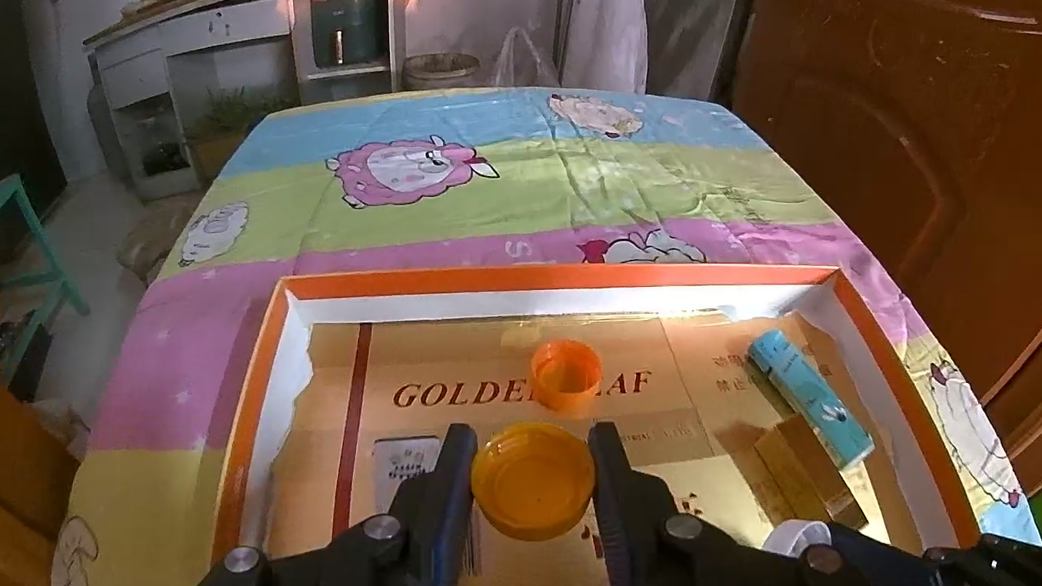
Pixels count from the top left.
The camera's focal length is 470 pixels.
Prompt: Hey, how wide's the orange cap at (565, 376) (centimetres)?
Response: 3.0 cm

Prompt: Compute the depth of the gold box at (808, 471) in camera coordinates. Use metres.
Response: 0.157 m

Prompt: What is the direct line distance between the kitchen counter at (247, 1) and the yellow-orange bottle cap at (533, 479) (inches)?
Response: 63.8 in

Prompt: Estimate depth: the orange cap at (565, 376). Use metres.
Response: 0.203 m

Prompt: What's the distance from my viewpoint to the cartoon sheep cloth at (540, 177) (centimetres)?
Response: 33.2 cm

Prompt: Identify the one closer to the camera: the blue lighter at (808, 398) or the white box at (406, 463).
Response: The white box

